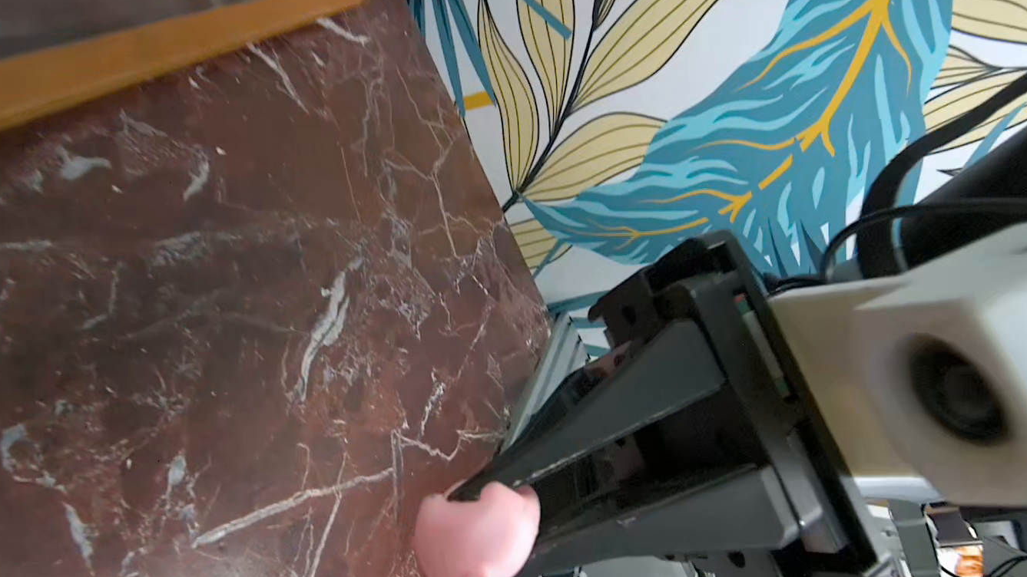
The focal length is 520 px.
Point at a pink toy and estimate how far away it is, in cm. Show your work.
Location: (472, 539)
Edge pixels: (414, 533), (531, 548)
Size in the image = √((531 - 414)² + (548 - 533)²) = 118 px
True size ≈ 2.9 cm
Depth = focal length · true size / size in the image = 520 · 2.9 / 118 = 12.8 cm
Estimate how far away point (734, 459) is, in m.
0.148
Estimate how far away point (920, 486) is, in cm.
13.9
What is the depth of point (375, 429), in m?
0.358
